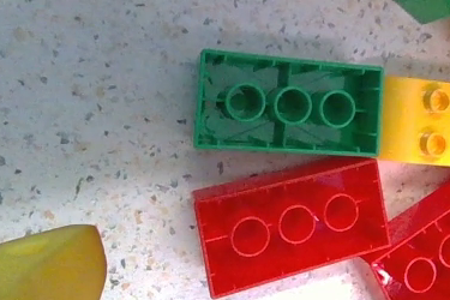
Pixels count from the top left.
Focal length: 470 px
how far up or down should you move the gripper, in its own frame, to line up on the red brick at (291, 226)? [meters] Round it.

Down 0.04 meters.

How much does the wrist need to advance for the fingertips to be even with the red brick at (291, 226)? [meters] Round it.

0.05 meters.

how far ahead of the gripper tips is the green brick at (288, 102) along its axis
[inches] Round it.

3 inches.

